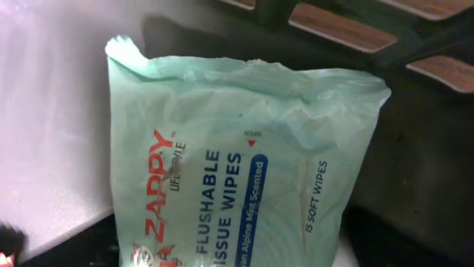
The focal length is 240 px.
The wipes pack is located 4 centimeters from the end effector's fingertips.
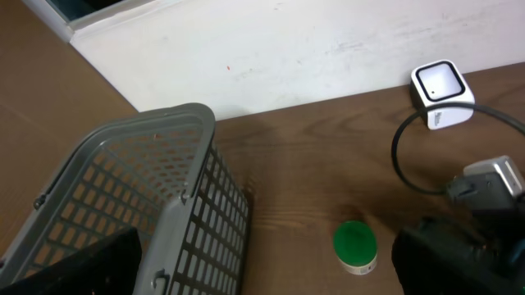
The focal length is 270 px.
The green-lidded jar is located 37 centimeters from the end effector's fingertips.
